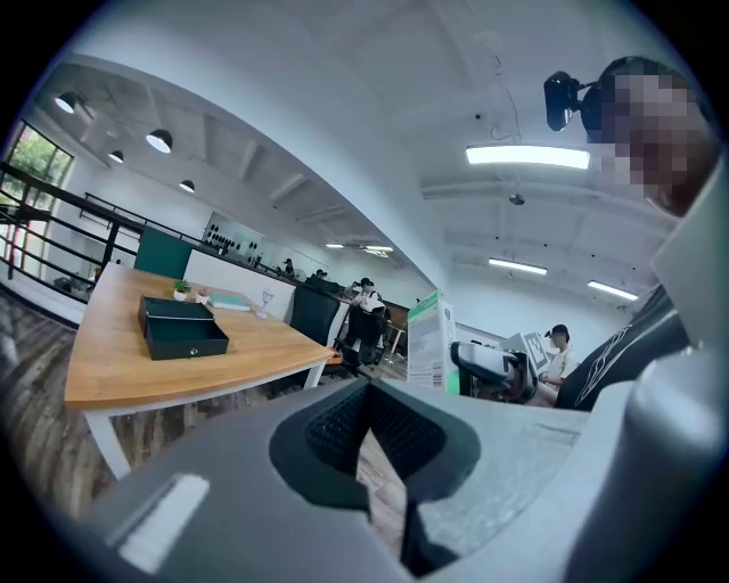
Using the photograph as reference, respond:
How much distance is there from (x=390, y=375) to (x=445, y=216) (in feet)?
11.02

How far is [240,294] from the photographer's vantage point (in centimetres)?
123.1

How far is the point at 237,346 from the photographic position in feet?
1.74

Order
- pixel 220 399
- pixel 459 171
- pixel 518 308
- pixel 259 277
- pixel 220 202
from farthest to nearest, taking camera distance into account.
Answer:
pixel 220 202
pixel 518 308
pixel 459 171
pixel 259 277
pixel 220 399

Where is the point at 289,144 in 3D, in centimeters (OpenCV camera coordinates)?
(-73.3, -142.9, 126.0)

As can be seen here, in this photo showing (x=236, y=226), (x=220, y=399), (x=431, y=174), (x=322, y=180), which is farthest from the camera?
(x=236, y=226)

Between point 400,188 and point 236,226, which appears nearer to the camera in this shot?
point 400,188

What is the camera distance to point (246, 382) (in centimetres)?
41.0

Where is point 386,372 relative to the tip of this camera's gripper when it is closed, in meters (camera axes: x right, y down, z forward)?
(0.357, 1.398, 2.821)

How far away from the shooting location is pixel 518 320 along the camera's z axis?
134.38 inches

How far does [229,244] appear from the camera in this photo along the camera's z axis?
5239 millimetres

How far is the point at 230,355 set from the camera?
457mm

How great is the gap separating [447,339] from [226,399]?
1559 millimetres

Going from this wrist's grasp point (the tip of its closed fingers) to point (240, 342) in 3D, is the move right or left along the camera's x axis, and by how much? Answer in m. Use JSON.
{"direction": "left", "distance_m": 0.496}

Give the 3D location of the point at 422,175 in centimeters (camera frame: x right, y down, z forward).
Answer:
(96.1, -202.9, 256.8)

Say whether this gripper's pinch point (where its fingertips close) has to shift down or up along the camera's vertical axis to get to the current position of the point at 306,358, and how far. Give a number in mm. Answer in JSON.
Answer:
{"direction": "down", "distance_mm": 237}

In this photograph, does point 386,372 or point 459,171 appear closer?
point 459,171

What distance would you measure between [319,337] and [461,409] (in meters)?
1.81

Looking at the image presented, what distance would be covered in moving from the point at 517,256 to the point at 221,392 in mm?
4914

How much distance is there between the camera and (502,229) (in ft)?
9.04

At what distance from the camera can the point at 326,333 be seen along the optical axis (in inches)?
70.49

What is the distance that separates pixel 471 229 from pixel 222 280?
4.24 metres

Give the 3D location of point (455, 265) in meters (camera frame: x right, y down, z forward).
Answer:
(2.566, -0.783, 4.636)

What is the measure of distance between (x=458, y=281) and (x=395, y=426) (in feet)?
16.75

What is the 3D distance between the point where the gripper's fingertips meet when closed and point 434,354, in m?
0.09

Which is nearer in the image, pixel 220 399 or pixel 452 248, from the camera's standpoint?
pixel 220 399

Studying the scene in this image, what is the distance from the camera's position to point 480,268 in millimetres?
4236
